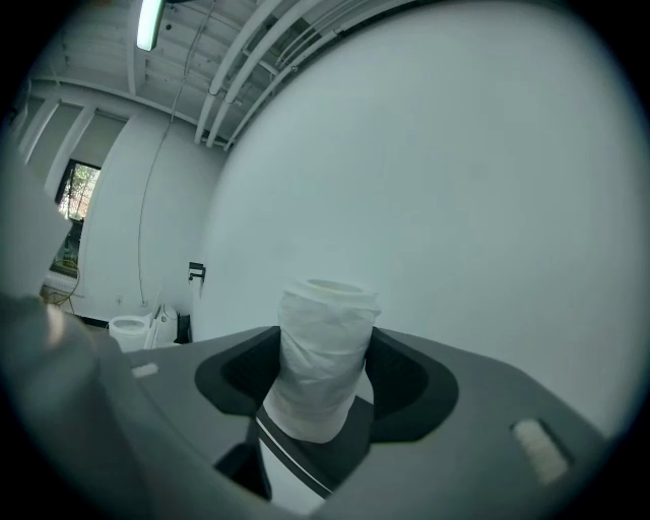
Depth of the point at (206, 223) from the viewer?
132 cm or so.
Depth to the point at (254, 186), please.
Roughly 49 cm.
Which has more distance from the camera: the point at (298, 138) or the point at (378, 222)?
The point at (298, 138), by depth.
Can you tell how far the point at (391, 143) is from the camera?
Roughly 18 cm.
Along the viewing direction, how far away is the point at (234, 137)?
Maybe 136 cm.
Where along the depth axis is the point at (361, 139), counting from the camera?
Somewhere near 21 cm.
